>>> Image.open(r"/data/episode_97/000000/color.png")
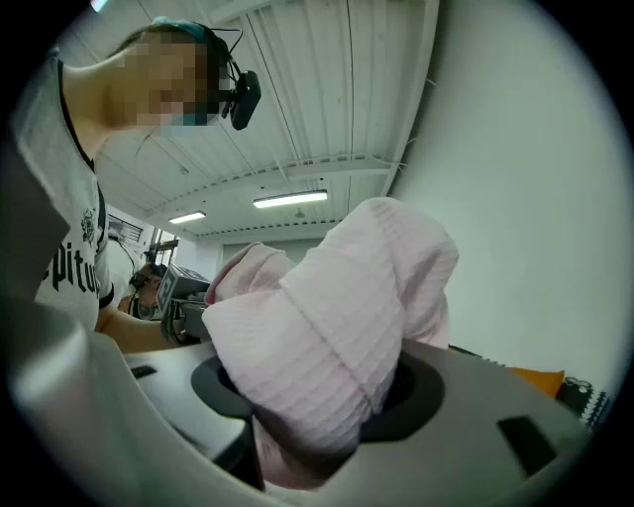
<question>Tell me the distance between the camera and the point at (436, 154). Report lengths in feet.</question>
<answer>3 ft.</answer>
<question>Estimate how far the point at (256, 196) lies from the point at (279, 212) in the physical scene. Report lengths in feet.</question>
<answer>3 ft.</answer>
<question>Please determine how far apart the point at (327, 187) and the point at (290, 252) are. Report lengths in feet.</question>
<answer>7 ft.</answer>
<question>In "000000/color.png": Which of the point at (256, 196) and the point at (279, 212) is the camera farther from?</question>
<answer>The point at (279, 212).</answer>
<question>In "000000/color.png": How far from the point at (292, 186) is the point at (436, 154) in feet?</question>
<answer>7 ft.</answer>
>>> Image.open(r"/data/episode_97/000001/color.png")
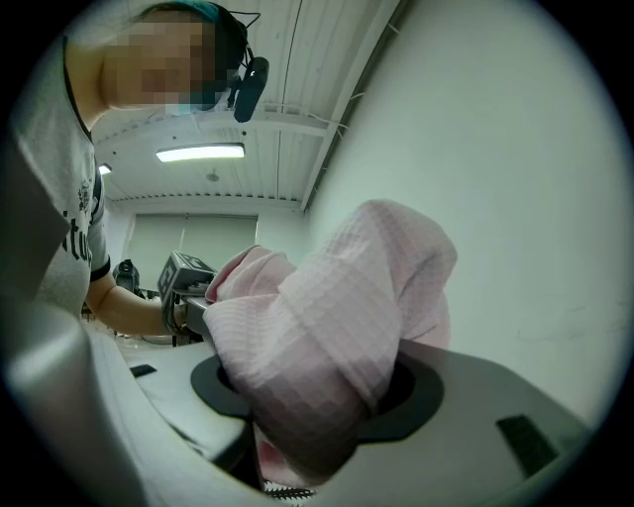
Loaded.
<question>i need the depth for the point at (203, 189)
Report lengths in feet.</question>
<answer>9 ft.</answer>
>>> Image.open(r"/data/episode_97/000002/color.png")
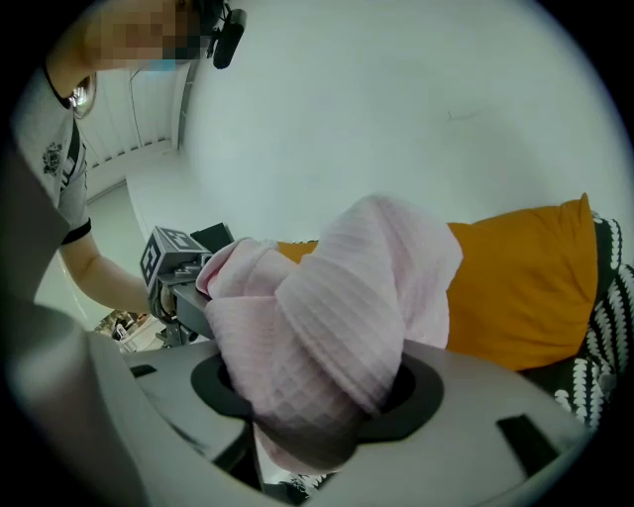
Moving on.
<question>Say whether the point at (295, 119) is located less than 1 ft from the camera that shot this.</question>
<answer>No.</answer>
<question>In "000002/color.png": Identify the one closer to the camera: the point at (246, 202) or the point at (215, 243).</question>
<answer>The point at (246, 202).</answer>
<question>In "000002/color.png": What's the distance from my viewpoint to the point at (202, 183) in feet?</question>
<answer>5 ft.</answer>
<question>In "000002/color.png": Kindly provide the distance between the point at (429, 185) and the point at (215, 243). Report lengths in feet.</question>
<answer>6 ft.</answer>
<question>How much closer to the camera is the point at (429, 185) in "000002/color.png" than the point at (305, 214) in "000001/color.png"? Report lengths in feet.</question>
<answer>11 ft.</answer>
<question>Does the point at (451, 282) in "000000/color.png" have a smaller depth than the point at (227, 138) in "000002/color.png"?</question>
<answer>No.</answer>
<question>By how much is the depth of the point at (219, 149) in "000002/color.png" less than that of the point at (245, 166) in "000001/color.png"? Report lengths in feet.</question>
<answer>4 ft.</answer>
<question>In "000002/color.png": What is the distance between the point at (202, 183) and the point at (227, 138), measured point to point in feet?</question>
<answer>4 ft.</answer>
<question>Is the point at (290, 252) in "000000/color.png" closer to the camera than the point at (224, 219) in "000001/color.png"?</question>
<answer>No.</answer>
